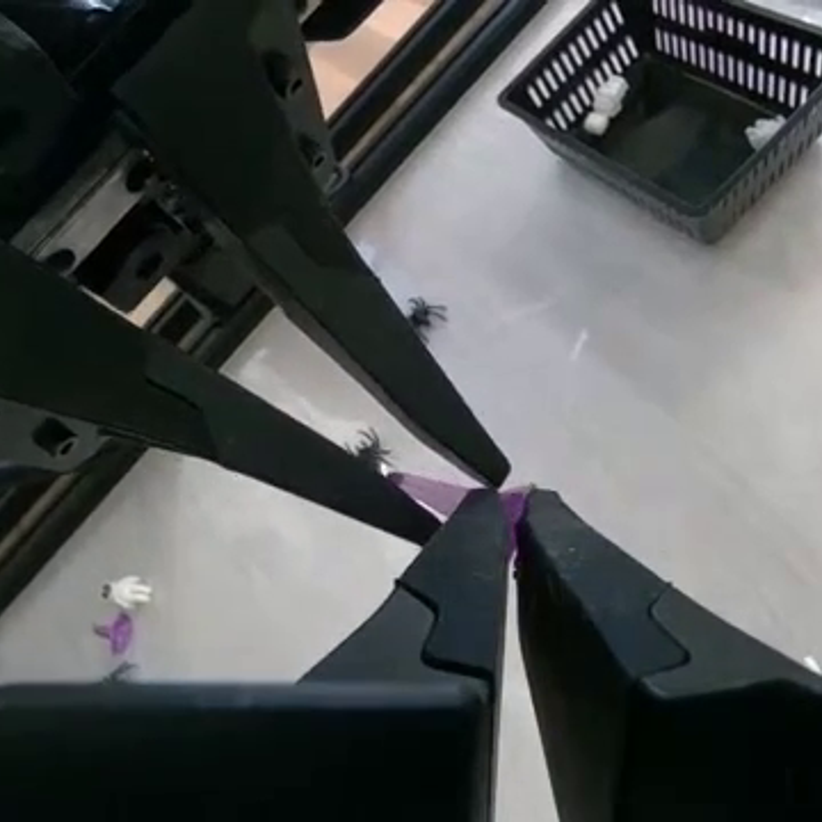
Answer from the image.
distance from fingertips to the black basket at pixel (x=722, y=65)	0.396 m
